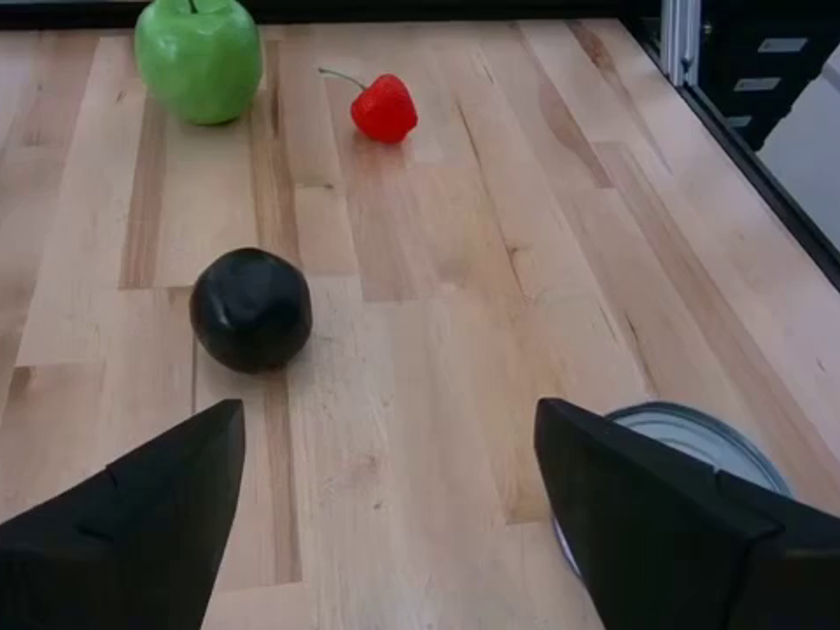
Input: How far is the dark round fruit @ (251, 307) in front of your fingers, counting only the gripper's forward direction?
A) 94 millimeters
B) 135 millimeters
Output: B) 135 millimeters
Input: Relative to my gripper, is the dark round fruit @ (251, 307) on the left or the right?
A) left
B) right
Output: A) left
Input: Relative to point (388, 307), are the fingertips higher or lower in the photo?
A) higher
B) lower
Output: B) lower
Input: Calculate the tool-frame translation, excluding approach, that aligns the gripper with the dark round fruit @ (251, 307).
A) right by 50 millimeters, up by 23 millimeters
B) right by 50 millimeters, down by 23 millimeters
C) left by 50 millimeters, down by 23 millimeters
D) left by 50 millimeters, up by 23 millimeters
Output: C) left by 50 millimeters, down by 23 millimeters
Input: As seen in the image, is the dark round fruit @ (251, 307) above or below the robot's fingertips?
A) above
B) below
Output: A) above
